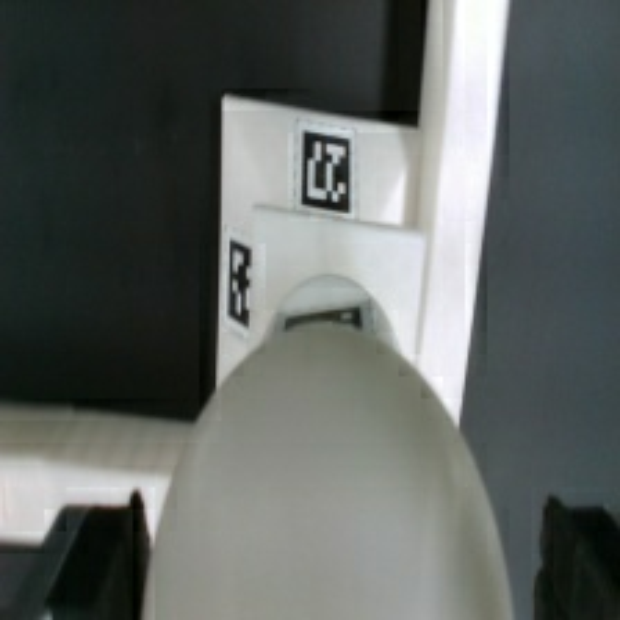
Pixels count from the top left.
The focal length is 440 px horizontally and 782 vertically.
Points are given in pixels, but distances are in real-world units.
Q: How much distance lies between the point at <413, 435> and the point at <399, 521>, point to point?
A: 0.3 inches
Q: is the point at <413, 435> more distant from the lens than the point at <433, 131>
A) No
B) Yes
A: A
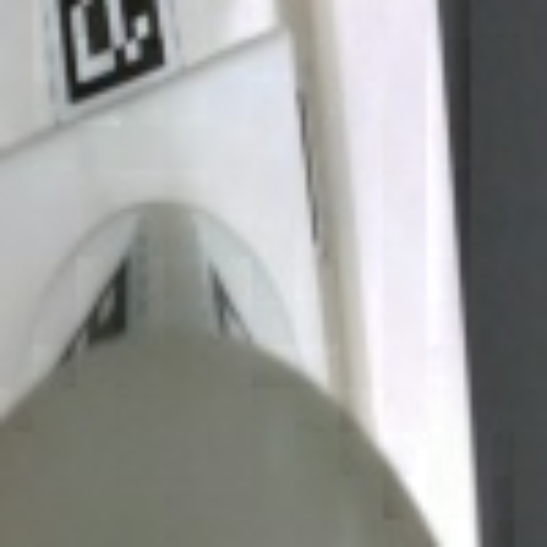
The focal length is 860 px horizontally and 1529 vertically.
Q: How much distance lies between the point at <544, 232> and the point at <123, 516>, point to point?
A) 13.8 inches
B) 4.6 inches
C) 9.6 inches
D) 6.6 inches
A: D
Q: is the point at <544, 232> more distant from the lens than the point at <117, 489>
A) Yes
B) No
A: A
